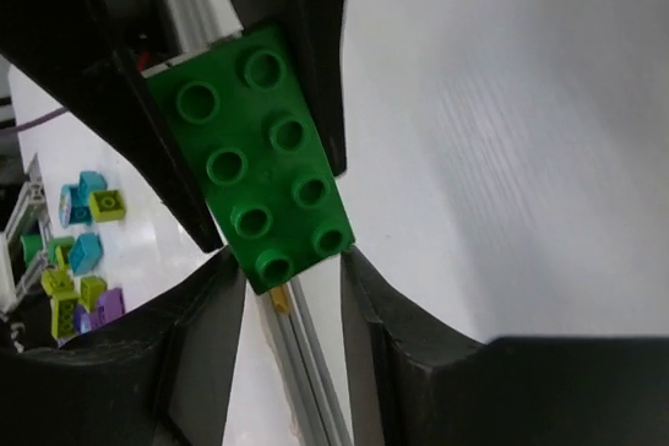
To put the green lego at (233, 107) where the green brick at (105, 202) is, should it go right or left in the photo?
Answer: left
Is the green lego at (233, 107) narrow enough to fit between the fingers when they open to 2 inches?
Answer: yep
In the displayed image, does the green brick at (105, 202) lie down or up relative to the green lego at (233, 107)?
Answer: down
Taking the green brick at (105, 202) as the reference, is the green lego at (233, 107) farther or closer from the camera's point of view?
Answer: closer
